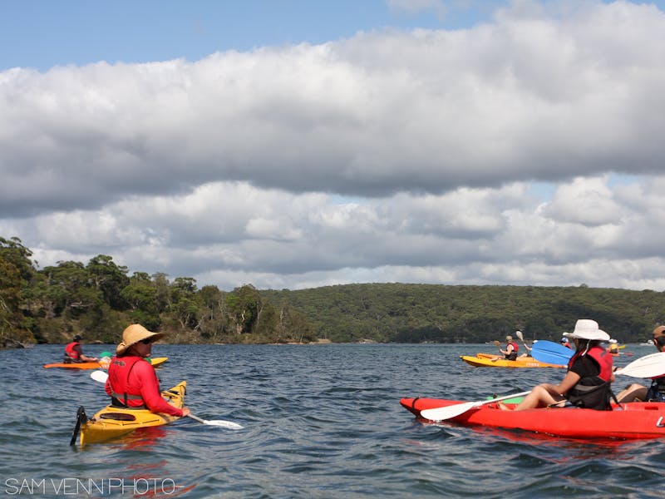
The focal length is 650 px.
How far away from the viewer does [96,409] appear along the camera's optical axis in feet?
43.6

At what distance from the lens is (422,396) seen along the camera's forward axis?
16484mm

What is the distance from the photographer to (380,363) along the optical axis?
1484 inches

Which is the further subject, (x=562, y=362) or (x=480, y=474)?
(x=562, y=362)

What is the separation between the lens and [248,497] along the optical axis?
6945mm

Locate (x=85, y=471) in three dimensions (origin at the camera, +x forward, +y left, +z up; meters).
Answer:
(7.86, 3.00, -2.70)

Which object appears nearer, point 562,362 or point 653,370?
point 653,370

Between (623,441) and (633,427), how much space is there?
0.32m

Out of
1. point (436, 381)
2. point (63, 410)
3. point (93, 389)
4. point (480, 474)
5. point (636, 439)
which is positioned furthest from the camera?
point (436, 381)

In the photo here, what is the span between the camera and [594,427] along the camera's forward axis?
32.4ft

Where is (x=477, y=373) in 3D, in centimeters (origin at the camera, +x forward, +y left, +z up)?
(2584, -579, -493)

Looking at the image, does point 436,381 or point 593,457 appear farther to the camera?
point 436,381

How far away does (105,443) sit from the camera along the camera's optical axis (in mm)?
9211

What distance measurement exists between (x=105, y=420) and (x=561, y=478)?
6.20 meters

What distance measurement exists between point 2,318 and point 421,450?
50261mm

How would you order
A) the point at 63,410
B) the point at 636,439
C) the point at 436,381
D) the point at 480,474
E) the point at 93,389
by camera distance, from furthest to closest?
the point at 436,381, the point at 93,389, the point at 63,410, the point at 636,439, the point at 480,474

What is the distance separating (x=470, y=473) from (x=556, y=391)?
324 cm

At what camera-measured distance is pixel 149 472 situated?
307 inches

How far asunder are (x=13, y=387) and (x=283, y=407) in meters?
8.48

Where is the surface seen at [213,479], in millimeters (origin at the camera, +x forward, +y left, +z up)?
(7609, 1401, -2700)

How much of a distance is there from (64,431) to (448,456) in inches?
243

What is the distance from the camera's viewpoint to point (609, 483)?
733 cm

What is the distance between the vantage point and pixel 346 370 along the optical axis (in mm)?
29562
